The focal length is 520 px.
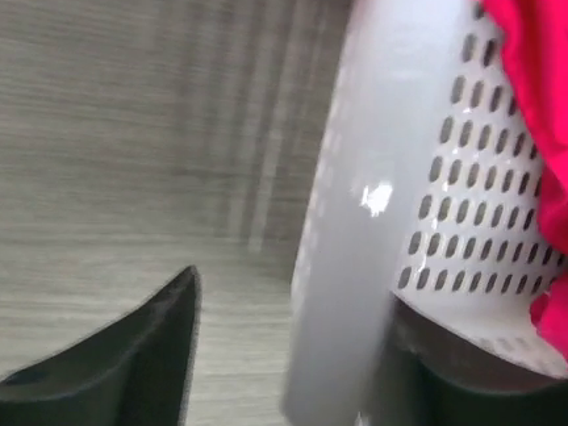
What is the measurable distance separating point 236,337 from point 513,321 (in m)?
0.135

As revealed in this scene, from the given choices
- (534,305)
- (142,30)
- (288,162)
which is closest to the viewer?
(142,30)

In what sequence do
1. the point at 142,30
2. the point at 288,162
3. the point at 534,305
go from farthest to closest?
1. the point at 534,305
2. the point at 288,162
3. the point at 142,30

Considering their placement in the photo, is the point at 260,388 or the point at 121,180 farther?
the point at 260,388

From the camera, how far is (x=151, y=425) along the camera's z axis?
0.297ft

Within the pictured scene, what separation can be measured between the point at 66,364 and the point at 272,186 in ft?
0.384

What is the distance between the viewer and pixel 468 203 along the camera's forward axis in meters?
0.213

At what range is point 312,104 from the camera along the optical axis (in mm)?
184

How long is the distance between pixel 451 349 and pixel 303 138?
0.372 ft

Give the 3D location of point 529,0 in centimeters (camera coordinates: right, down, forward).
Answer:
(8.5, -7.4, 17.7)

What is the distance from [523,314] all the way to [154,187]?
0.185 m

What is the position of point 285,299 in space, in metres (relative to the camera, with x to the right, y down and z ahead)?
(0.001, 0.034, 0.206)

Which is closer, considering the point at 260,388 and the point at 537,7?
the point at 537,7

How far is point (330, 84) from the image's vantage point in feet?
0.604

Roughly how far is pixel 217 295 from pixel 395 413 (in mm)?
113

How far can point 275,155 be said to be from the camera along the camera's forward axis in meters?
0.186

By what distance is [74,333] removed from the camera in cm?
18.1

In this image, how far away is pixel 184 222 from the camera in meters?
0.182

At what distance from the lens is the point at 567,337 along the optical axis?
197 mm

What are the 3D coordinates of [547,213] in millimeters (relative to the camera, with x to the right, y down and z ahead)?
(114, 0, 220)

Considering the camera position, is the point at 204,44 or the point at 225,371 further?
the point at 225,371

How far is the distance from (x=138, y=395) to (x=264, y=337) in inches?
5.07

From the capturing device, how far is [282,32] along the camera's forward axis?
17.3 centimetres
